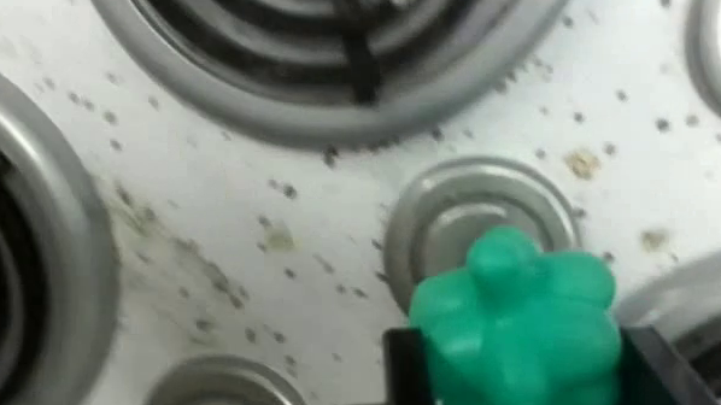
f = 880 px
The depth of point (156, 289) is 25.4 cm.
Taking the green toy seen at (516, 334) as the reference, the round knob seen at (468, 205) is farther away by 7.5 cm.
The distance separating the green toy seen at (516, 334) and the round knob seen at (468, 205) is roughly 7.9 cm.
